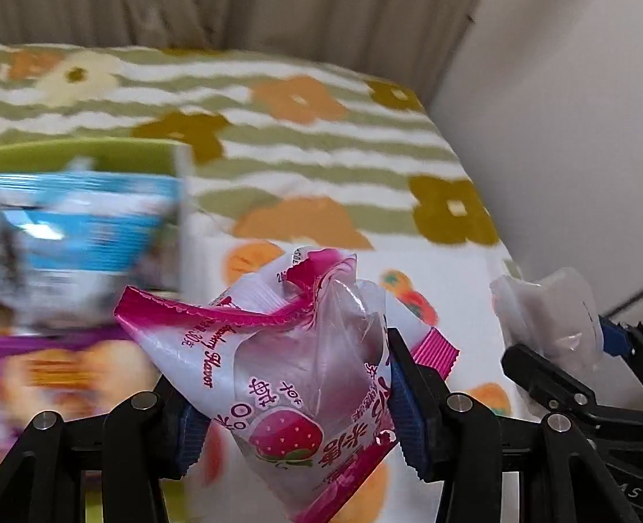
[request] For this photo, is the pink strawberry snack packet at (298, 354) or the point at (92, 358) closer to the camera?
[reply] The pink strawberry snack packet at (298, 354).
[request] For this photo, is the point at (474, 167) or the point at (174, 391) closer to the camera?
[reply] The point at (174, 391).
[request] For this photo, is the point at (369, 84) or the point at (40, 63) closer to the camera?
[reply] The point at (40, 63).
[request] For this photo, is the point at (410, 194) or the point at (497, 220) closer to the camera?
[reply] The point at (410, 194).
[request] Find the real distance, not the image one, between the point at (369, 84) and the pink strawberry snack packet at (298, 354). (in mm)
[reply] 1275 mm.
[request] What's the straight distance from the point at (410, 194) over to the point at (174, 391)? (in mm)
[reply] 827 mm.
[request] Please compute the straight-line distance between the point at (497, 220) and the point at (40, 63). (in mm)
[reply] 1588 mm.
